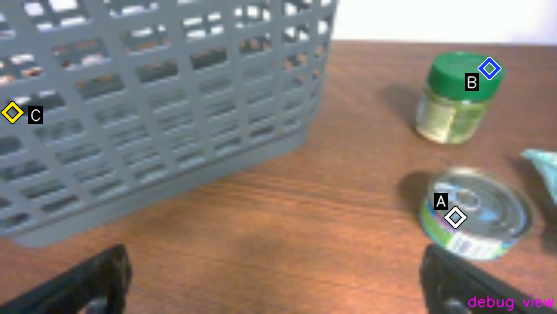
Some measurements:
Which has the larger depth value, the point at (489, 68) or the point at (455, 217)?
The point at (489, 68)
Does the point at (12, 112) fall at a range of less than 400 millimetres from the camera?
Yep
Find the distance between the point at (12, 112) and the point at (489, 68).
399 millimetres
